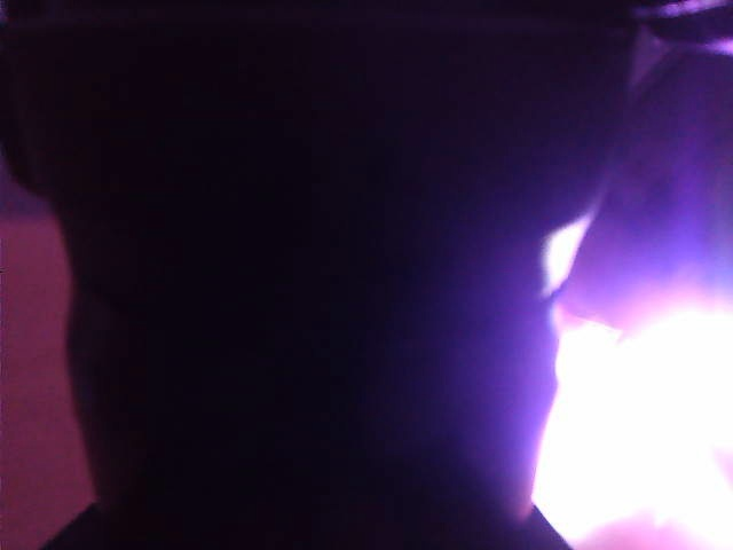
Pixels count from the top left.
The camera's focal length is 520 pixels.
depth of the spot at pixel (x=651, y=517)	32.6 inches
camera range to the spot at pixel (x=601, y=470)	33.4 inches
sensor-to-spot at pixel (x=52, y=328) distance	16.3 inches
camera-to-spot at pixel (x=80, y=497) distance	13.2 inches
